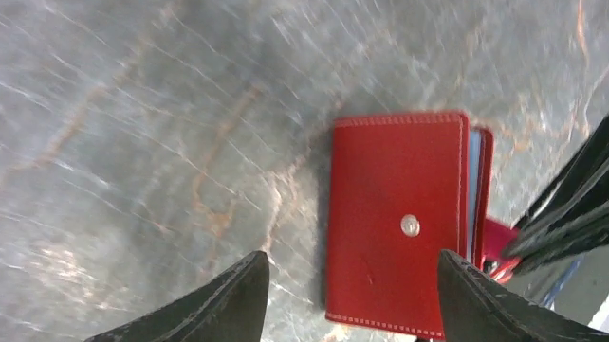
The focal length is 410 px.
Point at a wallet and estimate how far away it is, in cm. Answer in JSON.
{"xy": [413, 157], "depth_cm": 18.8}
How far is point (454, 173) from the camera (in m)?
0.178
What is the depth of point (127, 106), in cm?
17.4
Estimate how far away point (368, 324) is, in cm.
20.2
